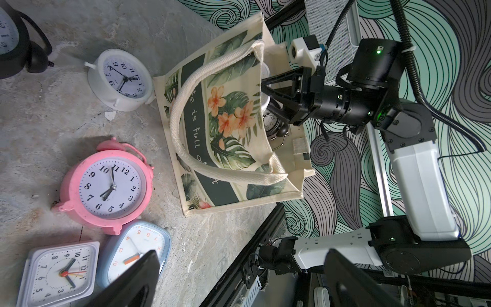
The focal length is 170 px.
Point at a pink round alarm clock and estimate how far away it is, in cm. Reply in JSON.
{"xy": [106, 186], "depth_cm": 25.6}
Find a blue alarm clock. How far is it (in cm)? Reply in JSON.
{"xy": [142, 237], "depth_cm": 28.3}
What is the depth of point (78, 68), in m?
0.271
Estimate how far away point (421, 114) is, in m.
0.251
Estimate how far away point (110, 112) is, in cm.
29.6
